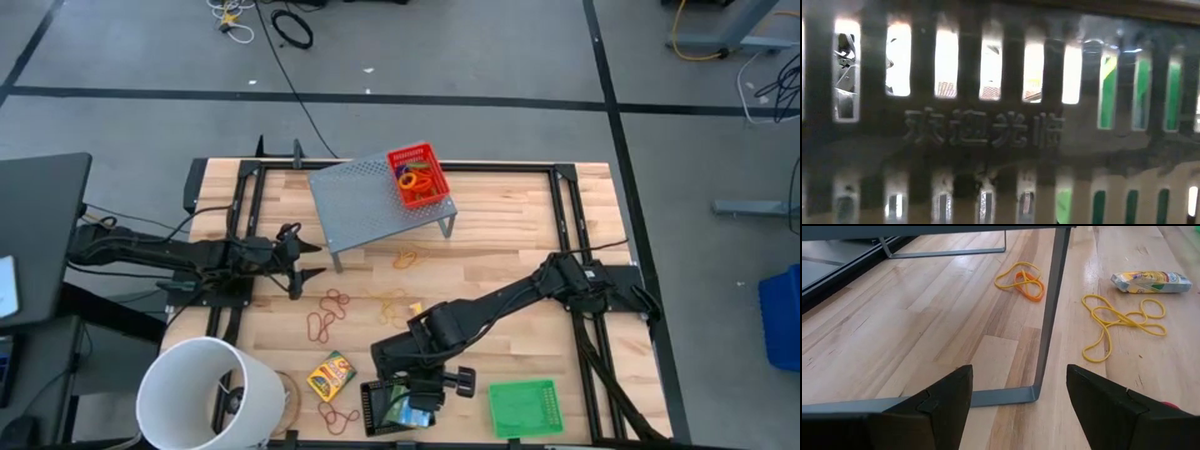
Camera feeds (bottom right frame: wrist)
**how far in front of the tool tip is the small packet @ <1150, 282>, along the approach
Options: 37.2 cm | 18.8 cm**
18.8 cm

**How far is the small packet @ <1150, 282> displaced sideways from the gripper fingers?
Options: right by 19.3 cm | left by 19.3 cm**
right by 19.3 cm

